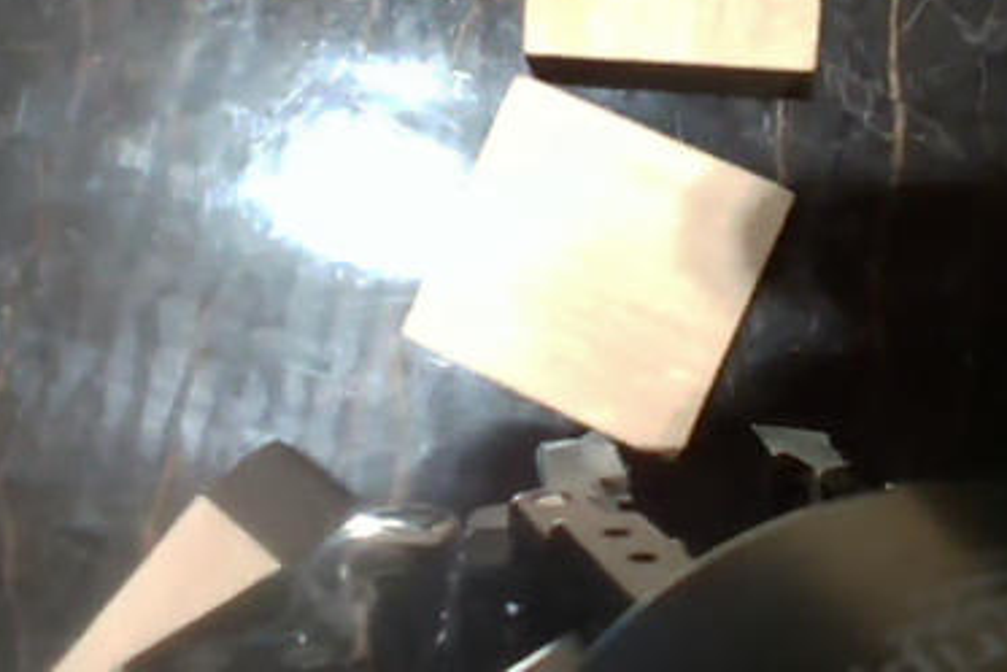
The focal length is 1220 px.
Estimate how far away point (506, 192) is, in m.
0.20
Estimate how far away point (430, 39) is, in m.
0.25
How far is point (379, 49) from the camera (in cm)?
25.3
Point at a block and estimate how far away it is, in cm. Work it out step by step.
Location: (595, 276)
Endpoints: (459, 206), (735, 329)
Size in the image = sqrt((735 - 459)^2 + (329 - 206)^2) = 302 px
Physical size ≈ 4.9 cm
Depth = focal length * physical size / size in the image = 1220 * 4.9 / 302 = 19.8 cm
